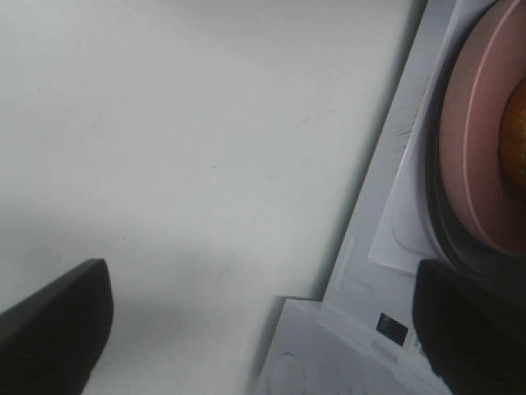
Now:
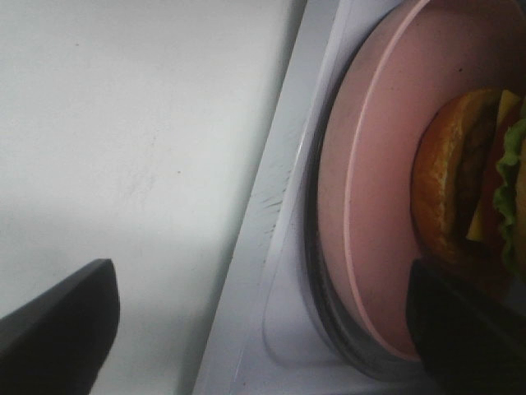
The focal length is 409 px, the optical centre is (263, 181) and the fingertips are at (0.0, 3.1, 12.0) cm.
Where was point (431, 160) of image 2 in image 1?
[517, 111]
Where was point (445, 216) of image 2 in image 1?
out of view
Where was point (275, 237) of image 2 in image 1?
[405, 154]
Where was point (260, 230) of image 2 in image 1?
[392, 150]
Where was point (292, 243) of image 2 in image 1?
[414, 163]
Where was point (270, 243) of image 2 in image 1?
[402, 157]
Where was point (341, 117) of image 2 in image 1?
[464, 68]
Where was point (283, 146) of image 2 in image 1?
[412, 93]
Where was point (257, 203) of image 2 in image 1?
[389, 134]
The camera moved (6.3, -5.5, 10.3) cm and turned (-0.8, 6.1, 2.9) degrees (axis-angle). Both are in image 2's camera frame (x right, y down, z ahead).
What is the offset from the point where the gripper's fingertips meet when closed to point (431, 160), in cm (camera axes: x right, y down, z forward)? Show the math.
In image 1: (517, 111)
Lens distortion: small
Without the rotation = (517, 111) rotated by (0.8, -6.1, -2.9) degrees = (457, 98)
Disparity in y = 98 − 160 = -62 px
Pixels from centre = 98 − 181 = -83 px
Depth = (focal length × move down − pixels from centre × move ahead) ÷ disparity = (409 × (-5.5) − (-83) × 10.3) ÷ (-62) = (-2249.5 − (-854.9)) ÷ (-62) = -1394.6 ÷ (-62) = 22.5 cm
Right of the camera = (x − centre x) × depth ÷ focal length = (431 − 263) × 22.5 ÷ 409 = 9.2 cm
Down from the camera = (y − centre y) × depth ÷ focal length = (160 − 181) × 22.5 ÷ 409 = -1.2 cm
From the fingertips = (right, down, depth) − fingertips = (9.2, -1.2, 22.5) − (0.0, 3.1, 12.0) = (9.2, -4.3, 10.5) cm
Would the fingertips close on that exact spot? no
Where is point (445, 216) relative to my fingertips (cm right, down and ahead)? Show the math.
In image 1: out of view, so can't triangulate
Depth by eye ≈ 23.0 cm
Right of the camera = (x − centre x) × depth ÷ focal length = (445 − 263) × 23.0 ÷ 409 = 10.2 cm
Down from the camera = (y − centre y) × depth ÷ focal length = (216 − 181) × 23.0 ÷ 409 = 2.0 cm
From the fingertips = (right, down, depth) − fingertips = (10.2, 2.0, 23.0) − (0.0, 3.1, 12.0) = (10.2, -1.1, 11.0) cm
Would the fingertips close on that exact spot? no
